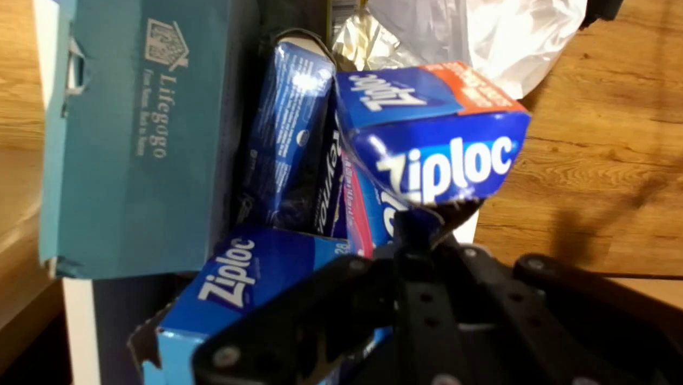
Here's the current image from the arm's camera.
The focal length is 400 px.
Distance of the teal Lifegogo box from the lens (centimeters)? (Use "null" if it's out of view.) Around 19.3 centimetres.
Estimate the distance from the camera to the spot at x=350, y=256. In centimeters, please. Around 12.3 centimetres.
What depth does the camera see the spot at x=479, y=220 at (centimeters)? Around 100.9 centimetres.
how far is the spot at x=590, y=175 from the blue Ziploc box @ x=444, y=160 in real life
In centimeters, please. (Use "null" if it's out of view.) Around 108.2 centimetres.
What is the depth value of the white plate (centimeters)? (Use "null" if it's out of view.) null
